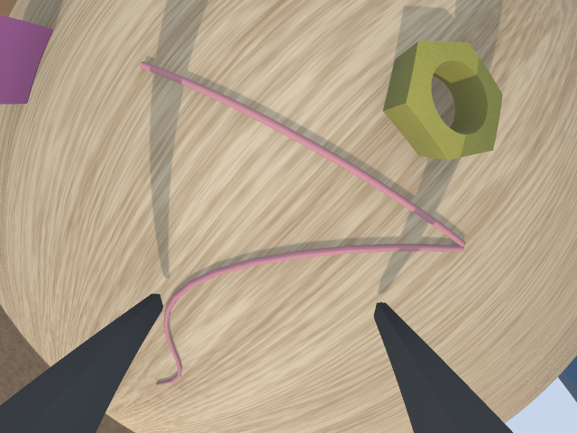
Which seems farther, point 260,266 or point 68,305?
point 68,305

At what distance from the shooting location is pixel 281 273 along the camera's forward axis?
0.10 m

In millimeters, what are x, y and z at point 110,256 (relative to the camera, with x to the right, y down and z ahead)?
(-94, 21, 100)

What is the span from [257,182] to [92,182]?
8.5cm

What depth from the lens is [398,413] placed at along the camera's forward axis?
138 millimetres

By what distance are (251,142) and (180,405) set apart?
0.21 meters

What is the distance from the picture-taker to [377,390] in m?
0.12

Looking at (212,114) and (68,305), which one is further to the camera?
(68,305)

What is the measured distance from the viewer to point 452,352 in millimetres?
113

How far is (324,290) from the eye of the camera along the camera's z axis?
3.90 inches

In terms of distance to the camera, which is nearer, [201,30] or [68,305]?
[201,30]

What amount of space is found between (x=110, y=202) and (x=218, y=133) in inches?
2.52

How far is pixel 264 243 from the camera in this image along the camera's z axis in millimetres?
93

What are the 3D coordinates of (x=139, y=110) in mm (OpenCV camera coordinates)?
(-62, -44, 78)

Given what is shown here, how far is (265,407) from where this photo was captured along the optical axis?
0.435 ft

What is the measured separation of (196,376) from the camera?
4.91 inches

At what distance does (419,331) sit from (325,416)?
104mm
